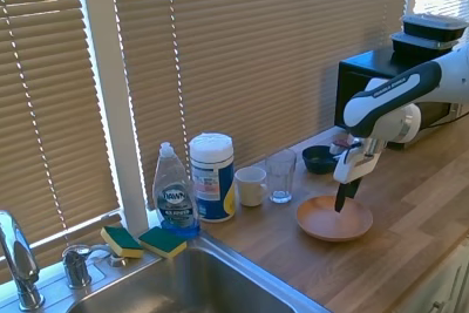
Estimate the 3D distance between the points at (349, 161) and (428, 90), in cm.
28.0
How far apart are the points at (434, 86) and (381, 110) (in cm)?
11.9
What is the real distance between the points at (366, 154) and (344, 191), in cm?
10.8
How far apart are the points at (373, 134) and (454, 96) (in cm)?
19.4
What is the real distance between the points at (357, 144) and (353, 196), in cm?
17.9
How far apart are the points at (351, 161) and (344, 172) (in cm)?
3.2
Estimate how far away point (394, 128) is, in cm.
101.7
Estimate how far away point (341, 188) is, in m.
1.183
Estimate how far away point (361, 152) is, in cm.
113.8
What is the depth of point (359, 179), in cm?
123.4
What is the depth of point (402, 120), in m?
1.017
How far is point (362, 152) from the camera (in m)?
1.144
